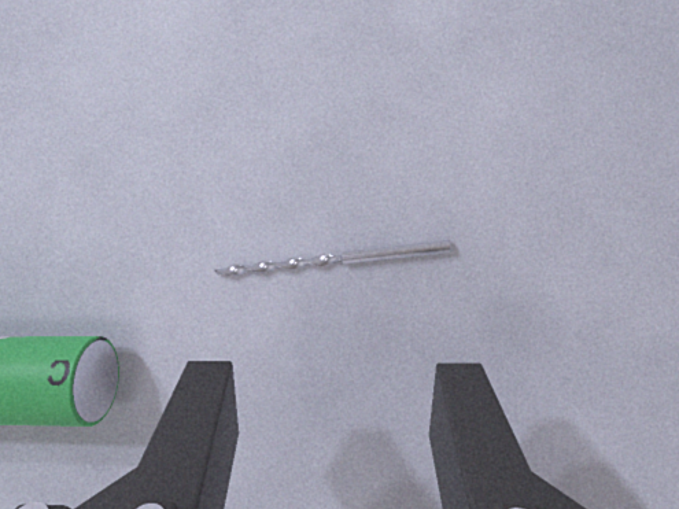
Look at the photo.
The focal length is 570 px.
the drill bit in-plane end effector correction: 0.2 cm right; 1.0 cm up
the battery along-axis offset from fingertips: 1.8 cm
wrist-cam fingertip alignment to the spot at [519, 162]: 4.3 cm right; 3.2 cm up
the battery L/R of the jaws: left
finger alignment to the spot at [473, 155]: 3.3 cm right; 3.3 cm up
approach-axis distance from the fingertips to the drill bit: 3.6 cm
